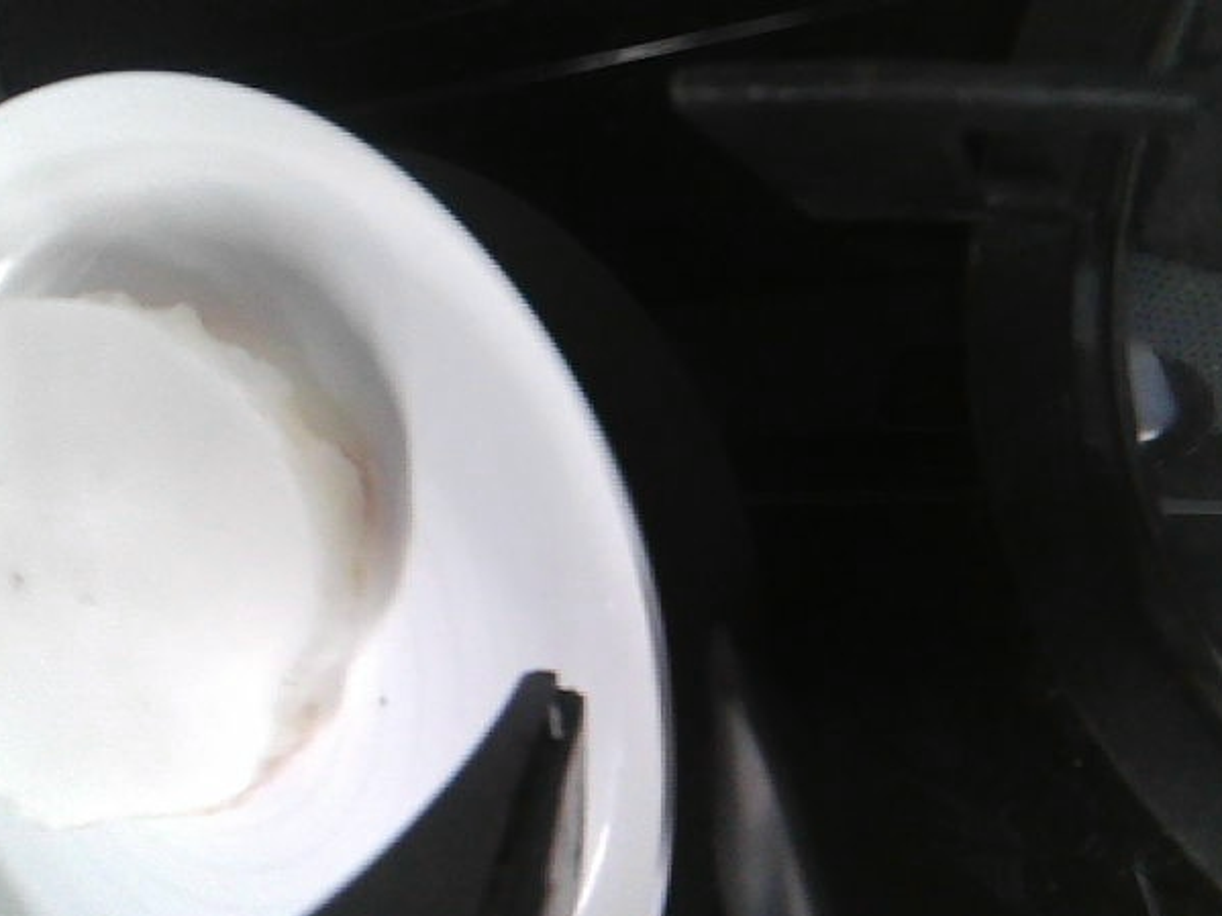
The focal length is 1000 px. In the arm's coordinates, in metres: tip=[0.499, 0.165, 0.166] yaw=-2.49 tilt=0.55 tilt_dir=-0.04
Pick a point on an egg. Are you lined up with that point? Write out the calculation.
Egg: pixel (172, 525)
Where the gripper would land: (697, 708)
Offset right in the picture: about -0.089 m
Offset up in the picture: about 0.024 m
Picture right, in the arm's axes = (cos(yaw), sin(yaw)) = (cos(-2.49), sin(-2.49)) = (-0.795, -0.606)
Picture up, in the arm's axes = (-sin(yaw), cos(yaw)) = (0.606, -0.795)
Move = offset right * picture right + offset up * picture up = -0.089 * (-0.795, -0.606) + 0.024 * (0.606, -0.795) = (0.085, 0.035) m
Goal = tip + move = (0.499, 0.165) + (0.085, 0.035) = (0.584, 0.200) m
Distance to move = sqrt(0.085^2 + 0.035^2) = 0.092 m
Lined up (within 0.02 m)? 0.092 >= 0.02, so no
